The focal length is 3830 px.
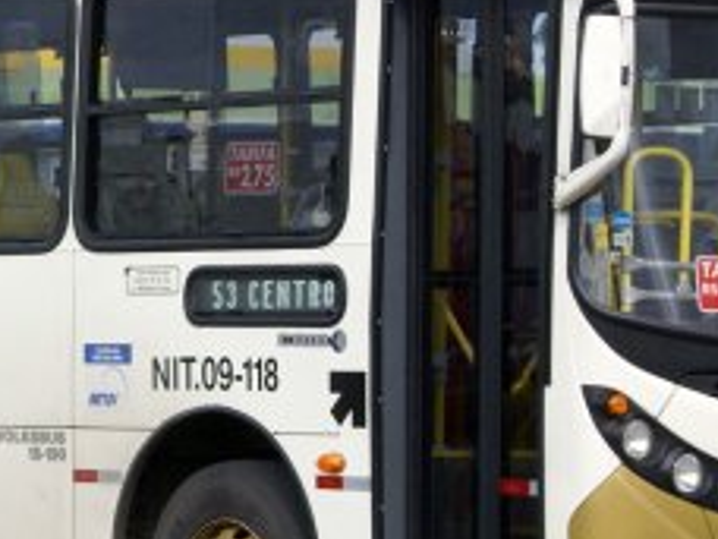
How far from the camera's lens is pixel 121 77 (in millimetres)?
14560

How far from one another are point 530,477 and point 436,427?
460 mm

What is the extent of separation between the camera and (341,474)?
44.3 feet

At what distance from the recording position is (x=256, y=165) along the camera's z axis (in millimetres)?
13968

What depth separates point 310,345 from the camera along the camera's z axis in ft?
44.8

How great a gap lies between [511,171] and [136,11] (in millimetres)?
1974

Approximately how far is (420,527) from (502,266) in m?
0.96

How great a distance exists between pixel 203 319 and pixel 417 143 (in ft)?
3.82

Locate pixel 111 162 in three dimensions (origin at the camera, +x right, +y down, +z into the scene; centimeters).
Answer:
(-94, -41, 1458)

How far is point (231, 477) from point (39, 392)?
1.20 meters

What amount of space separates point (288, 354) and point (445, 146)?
957 millimetres

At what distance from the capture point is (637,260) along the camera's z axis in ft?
42.3

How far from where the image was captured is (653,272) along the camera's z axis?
42.4 ft

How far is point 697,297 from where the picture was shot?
1292cm

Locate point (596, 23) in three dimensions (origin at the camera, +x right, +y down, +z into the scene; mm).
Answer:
(779, -806, 12637)

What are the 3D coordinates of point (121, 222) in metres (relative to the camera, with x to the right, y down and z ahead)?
(-0.90, -0.18, 14.53)

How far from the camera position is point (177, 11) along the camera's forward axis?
1437 centimetres

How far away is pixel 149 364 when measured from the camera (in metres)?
14.3
